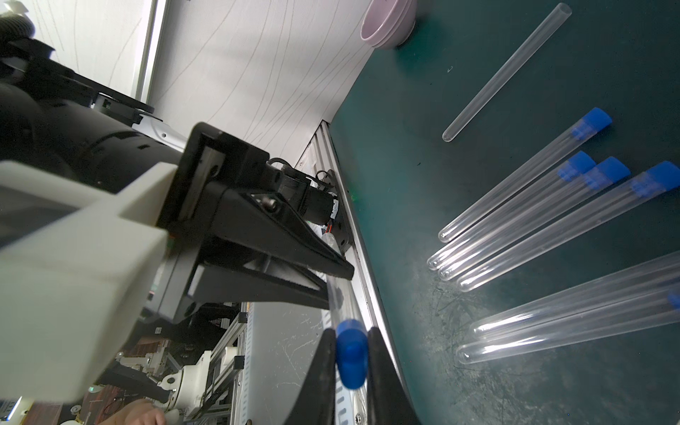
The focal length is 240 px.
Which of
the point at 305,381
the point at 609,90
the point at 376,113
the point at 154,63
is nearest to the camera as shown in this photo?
the point at 305,381

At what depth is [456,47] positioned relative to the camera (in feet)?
1.11

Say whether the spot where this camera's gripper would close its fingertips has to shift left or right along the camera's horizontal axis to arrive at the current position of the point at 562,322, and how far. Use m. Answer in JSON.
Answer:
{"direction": "right", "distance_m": 0.152}

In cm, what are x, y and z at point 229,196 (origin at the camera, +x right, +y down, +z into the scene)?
(-5.5, -0.5, 11.1)

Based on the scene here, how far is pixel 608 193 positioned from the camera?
0.17m

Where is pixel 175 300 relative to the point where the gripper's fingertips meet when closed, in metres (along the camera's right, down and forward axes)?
(-0.085, -0.008, 0.022)

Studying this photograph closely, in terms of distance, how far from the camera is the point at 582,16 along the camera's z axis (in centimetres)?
22.0

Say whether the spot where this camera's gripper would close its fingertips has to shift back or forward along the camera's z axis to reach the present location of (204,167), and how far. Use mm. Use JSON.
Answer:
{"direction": "forward", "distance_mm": 20}

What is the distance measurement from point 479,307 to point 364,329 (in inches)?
6.86

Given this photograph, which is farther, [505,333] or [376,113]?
[376,113]

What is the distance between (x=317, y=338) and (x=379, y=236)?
0.19 meters

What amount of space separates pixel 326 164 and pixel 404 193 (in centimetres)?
27.0

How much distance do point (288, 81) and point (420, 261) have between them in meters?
0.51

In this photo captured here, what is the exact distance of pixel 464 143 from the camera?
0.28 meters

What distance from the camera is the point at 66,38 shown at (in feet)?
1.47

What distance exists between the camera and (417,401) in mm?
236

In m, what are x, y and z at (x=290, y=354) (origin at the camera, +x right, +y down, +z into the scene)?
(-0.104, 0.253, 0.440)

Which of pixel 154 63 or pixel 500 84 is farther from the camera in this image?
pixel 154 63

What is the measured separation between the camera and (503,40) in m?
0.28

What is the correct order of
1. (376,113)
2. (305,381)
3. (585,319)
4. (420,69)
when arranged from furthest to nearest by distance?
(376,113) > (420,69) > (585,319) > (305,381)

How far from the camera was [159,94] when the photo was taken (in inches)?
21.38

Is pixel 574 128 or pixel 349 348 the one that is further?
pixel 574 128

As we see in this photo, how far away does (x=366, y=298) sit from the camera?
0.33 m

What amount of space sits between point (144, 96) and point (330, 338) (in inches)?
26.48

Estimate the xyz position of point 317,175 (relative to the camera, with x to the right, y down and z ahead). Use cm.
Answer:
(-6.8, -6.8, 55.0)

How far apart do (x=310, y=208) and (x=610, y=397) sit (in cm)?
36.8

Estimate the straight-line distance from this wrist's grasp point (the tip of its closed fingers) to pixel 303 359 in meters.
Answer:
0.37
